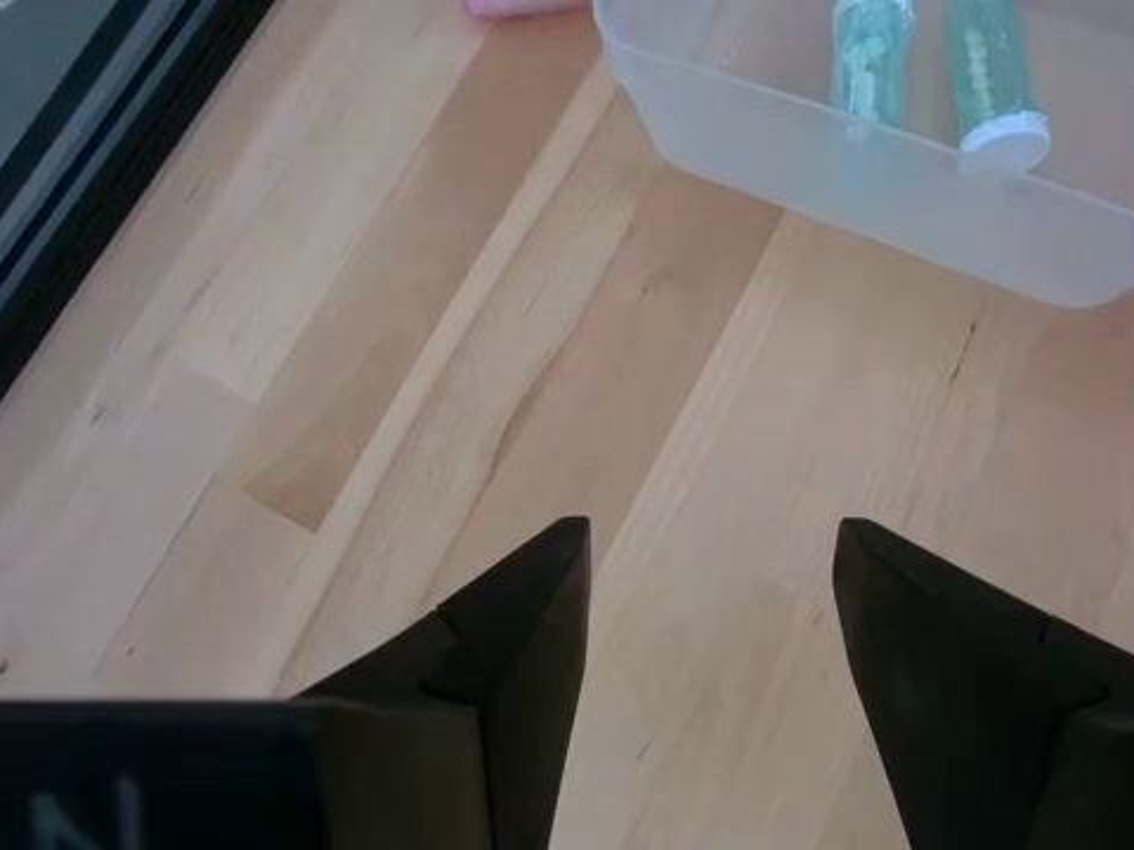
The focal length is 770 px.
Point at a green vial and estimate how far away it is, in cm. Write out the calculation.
Pixel: (863, 93)
Opposite edges: (835, 61), (906, 63)
Size in pixels = sqrt((906 - 835)^2 + (63 - 61)^2) = 71 px
Actual size: about 2.4 cm
Distance = focal length * actual size / size in pixels = 770 * 2.4 / 71 = 26.0 cm
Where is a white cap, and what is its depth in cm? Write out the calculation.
Pixel: (1000, 131)
Opposite edges: (962, 142), (1050, 142)
Size in pixels = 1050 - 962 = 88 px
Actual size: about 2.7 cm
Distance = focal length * actual size / size in pixels = 770 * 2.7 / 88 = 23.6 cm
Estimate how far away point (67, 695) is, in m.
0.252
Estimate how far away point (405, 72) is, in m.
0.304
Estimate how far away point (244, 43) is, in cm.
31.8
